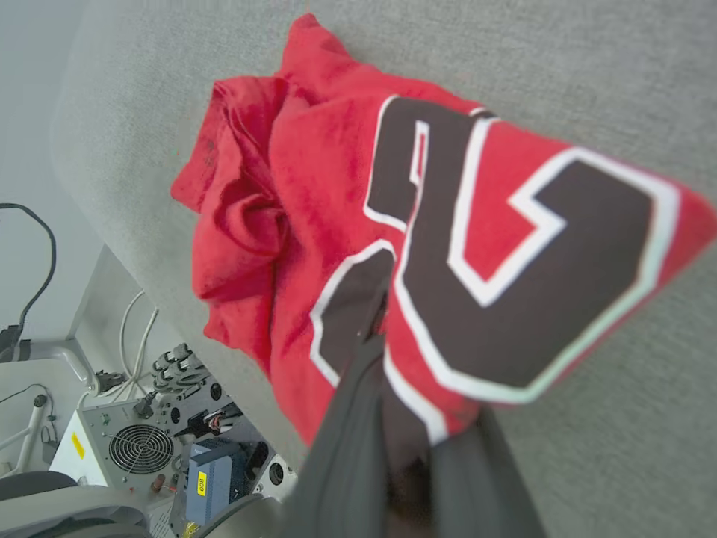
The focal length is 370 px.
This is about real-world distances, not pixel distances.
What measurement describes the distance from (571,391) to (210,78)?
0.949 ft

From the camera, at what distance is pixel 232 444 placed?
1.718ft

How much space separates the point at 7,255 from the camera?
81.3cm

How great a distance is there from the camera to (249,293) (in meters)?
0.177

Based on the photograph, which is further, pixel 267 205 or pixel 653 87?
pixel 267 205

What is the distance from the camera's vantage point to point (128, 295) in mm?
953

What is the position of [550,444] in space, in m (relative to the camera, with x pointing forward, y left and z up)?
(0.128, -0.071, -0.066)

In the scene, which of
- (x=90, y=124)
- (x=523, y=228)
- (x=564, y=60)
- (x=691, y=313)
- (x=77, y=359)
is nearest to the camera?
(x=523, y=228)

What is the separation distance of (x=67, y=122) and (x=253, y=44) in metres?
0.306

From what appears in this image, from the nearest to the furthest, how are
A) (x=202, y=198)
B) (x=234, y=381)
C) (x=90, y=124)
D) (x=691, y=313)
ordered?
1. (x=691, y=313)
2. (x=202, y=198)
3. (x=234, y=381)
4. (x=90, y=124)

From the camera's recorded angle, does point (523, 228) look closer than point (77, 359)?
Yes

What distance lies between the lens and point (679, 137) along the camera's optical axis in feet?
0.355

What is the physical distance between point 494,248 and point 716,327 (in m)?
0.101

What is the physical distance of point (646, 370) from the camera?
11.0 cm

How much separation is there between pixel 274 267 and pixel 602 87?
153 mm

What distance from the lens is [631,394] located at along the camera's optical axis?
0.113 metres

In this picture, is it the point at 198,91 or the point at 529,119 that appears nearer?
the point at 529,119

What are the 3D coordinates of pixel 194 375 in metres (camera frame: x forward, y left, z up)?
(0.540, 0.229, -0.149)

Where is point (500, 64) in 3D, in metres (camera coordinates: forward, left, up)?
(0.145, -0.059, 0.086)

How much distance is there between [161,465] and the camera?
69.3 centimetres

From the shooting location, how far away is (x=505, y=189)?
60 millimetres

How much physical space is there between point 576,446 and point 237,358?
18.9 centimetres

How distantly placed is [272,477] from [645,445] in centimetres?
47.6
